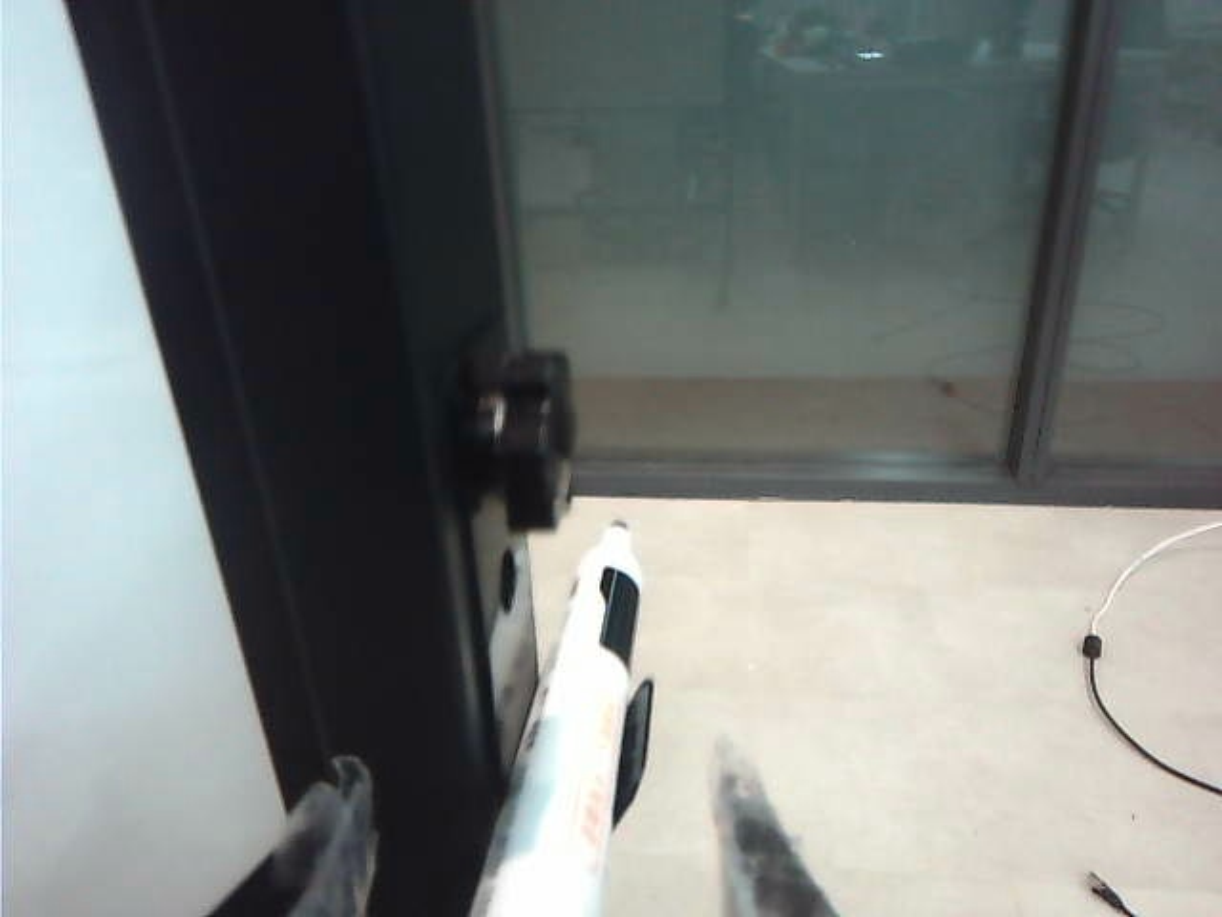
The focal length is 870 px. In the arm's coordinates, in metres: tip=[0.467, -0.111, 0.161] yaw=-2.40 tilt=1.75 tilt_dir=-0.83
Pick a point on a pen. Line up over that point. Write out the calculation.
Pen: at (571, 757)
Spot straight below the gripper: (548, 899)
Error right in the image ~ 0.000 m
Error up in the image ~ 0.021 m
Image right, in the arm's axes = (cos(yaw), sin(yaw)) = (cos(-2.40), sin(-2.40)) = (-0.737, -0.675)
Image up, in the arm's axes = (-sin(yaw), cos(yaw)) = (0.675, -0.737)
Move = error right * image right + error up * image up = 0.000 * (-0.737, -0.675) + 0.021 * (0.675, -0.737) = (0.014, -0.015) m
Goal = tip + move = (0.467, -0.111) + (0.014, -0.015) = (0.481, -0.126) m
Distance to move = sqrt(0.014**2 + (-0.015)**2) = 0.021 m
Lined up already (within 0.02 m)? 0.021 >= 0.02, so no
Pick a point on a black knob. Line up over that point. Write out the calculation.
Black knob: at (520, 434)
Spot straight below the gripper: (548, 899)
Error right in the image ~ -0.003 m
Error up in the image ~ 0.019 m
Image right, in the arm's axes = (cos(yaw), sin(yaw)) = (cos(-2.40), sin(-2.40)) = (-0.737, -0.675)
Image up, in the arm's axes = (-sin(yaw), cos(yaw)) = (0.675, -0.737)
Move = error right * image right + error up * image up = -0.003 * (-0.737, -0.675) + 0.019 * (0.675, -0.737) = (0.015, -0.012) m
Goal = tip + move = (0.467, -0.111) + (0.015, -0.012) = (0.482, -0.123) m
Distance to move = sqrt(0.015**2 + (-0.012)**2) = 0.019 m
Lined up already (within 0.02 m)? 0.019 < 0.02, so yes
